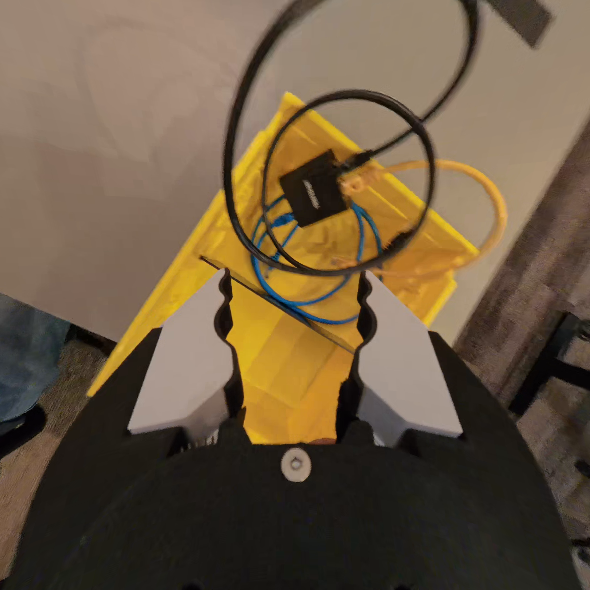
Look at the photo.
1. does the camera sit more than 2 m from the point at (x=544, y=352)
Nope.
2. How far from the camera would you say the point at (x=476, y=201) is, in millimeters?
The depth is 331 mm.
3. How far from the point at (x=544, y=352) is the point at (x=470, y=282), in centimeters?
About 132.5 cm, straight-line.
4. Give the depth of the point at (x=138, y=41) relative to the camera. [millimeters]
It's 254 mm away.
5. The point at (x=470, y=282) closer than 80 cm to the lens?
Yep.
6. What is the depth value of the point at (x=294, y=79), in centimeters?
About 28.0 cm from the camera.
